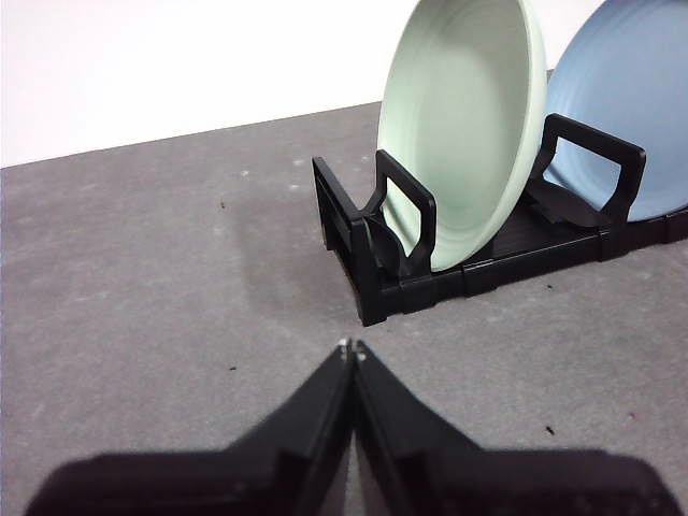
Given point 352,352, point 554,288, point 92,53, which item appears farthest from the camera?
point 92,53

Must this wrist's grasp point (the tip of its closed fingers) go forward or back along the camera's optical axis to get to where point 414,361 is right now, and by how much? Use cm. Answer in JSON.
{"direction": "forward", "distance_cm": 16.7}

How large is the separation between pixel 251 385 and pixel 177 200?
31.6 centimetres

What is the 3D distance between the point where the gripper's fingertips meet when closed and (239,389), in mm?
183

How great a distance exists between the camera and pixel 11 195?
0.612m

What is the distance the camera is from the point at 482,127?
0.329 metres

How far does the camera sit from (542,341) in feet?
0.991

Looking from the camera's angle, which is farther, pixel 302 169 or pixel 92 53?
pixel 92 53

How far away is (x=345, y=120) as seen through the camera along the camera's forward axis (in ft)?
2.387

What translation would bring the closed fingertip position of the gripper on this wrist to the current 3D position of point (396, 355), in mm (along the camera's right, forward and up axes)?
(28, 173, -34)

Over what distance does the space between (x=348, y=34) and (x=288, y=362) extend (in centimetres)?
59.8

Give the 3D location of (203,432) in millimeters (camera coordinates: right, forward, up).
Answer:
(-82, 270, -96)

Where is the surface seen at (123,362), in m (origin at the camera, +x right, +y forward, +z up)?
(-0.152, 0.325, -0.069)

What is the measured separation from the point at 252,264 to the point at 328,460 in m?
0.338

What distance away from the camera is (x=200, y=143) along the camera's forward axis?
0.705 meters

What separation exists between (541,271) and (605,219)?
0.203 ft

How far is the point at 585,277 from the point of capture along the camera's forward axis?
0.350 meters

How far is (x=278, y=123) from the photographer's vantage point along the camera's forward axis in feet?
2.474

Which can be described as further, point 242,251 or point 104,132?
point 104,132

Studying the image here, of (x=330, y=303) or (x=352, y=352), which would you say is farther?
(x=330, y=303)

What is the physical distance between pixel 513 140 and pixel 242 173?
0.385 metres

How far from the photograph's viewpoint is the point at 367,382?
103 mm

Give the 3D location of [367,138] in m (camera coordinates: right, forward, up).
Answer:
(0.020, 0.653, 0.162)

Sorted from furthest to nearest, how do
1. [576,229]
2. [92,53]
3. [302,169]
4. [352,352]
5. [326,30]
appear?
[326,30] > [92,53] > [302,169] > [576,229] > [352,352]

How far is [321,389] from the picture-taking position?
10.0 centimetres

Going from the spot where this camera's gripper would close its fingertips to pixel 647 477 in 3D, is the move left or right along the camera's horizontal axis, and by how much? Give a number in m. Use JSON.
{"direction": "right", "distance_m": 0.032}

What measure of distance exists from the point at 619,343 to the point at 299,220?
292mm
